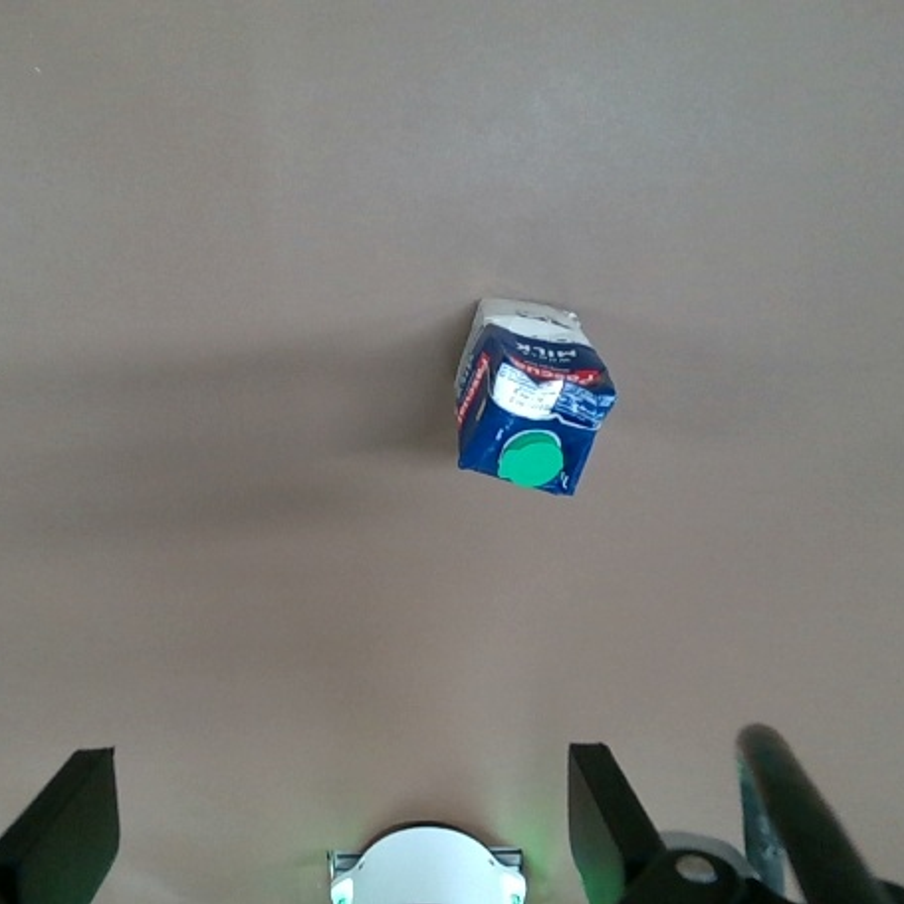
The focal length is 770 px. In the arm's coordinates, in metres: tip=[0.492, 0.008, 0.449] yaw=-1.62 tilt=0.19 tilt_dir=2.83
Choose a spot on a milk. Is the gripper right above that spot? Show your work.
Milk: at (534, 409)
Spot straight below the gripper: (401, 381)
Error right in the image ≈ 0.074 m
Error up in the image ≈ 0.021 m, ignoring height (the point only appears below the landing spot because of the viewpoint)
Image right, in the arm's axes = (cos(yaw), sin(yaw)) = (cos(-1.62), sin(-1.62)) = (-0.049, -0.999)
Image up, in the arm's axes = (-sin(yaw), cos(yaw)) = (0.999, -0.049)
Move = error right × image right + error up × image up = 0.074 × (-0.049, -0.999) + 0.021 × (0.999, -0.049) = (0.017, -0.075) m
New position = tip + move = (0.492, 0.008) + (0.017, -0.075) = (0.509, -0.067) m
Distance to move = √(0.017² + (-0.075)²) = 0.077 m
Lined up (within 0.02 m)? 0.077 ≥ 0.02, so no
